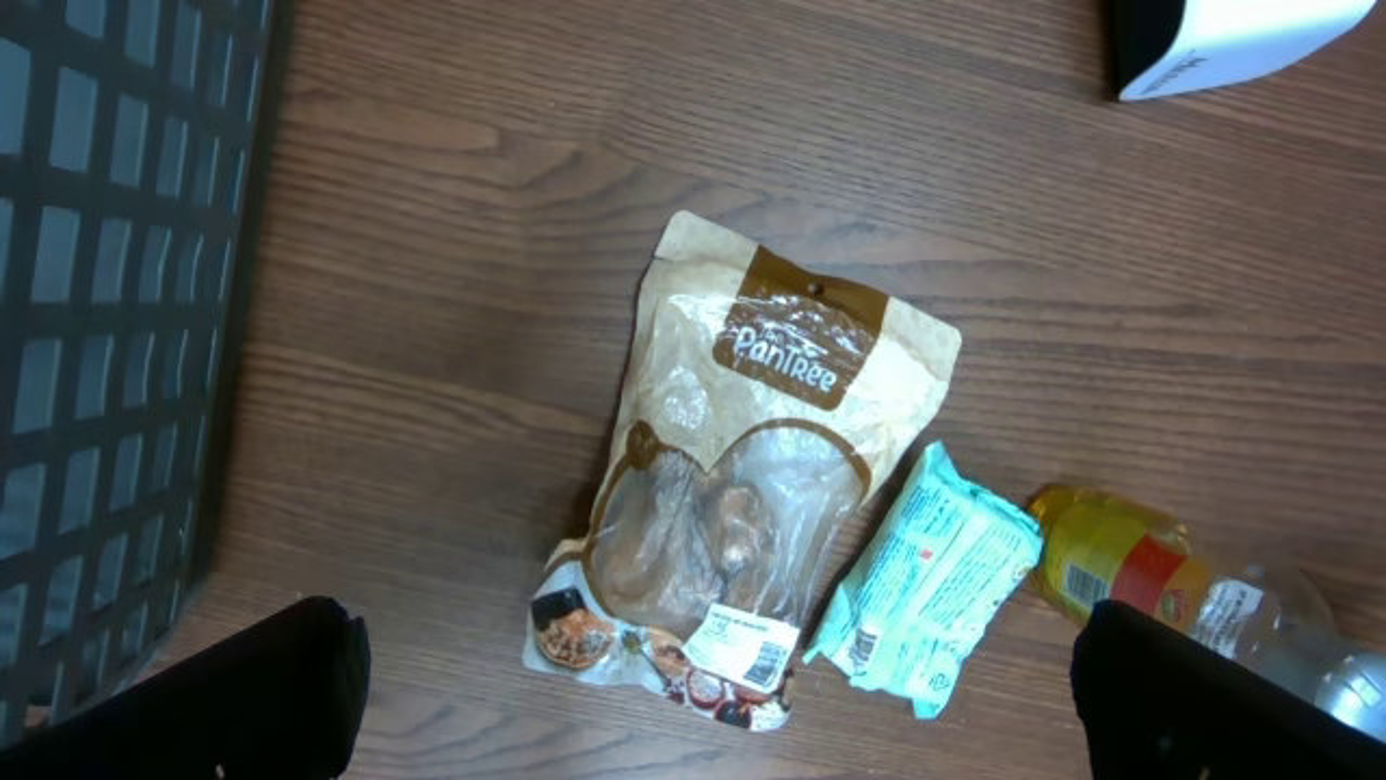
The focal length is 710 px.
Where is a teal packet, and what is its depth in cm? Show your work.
Location: (949, 555)
Opposite edges: (864, 688), (989, 493)
Size in pixels = √((989 − 864)² + (688 − 493)²) = 232 px
True size ≈ 11.5 cm
Depth = focal length × true size / size in pixels = 710 × 11.5 / 232 = 35.2 cm
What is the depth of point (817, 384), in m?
0.34
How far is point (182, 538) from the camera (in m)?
0.29
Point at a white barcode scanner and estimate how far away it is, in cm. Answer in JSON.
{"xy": [1192, 44], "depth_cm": 29.3}
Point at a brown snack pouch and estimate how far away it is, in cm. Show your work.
Location: (791, 367)
Opposite edges: (649, 688), (819, 276)
Size in pixels = √((819 − 649)² + (688 − 276)²) = 446 px
True size ≈ 21.3 cm
Depth = focal length × true size / size in pixels = 710 × 21.3 / 446 = 33.9 cm
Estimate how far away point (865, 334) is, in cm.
33.1
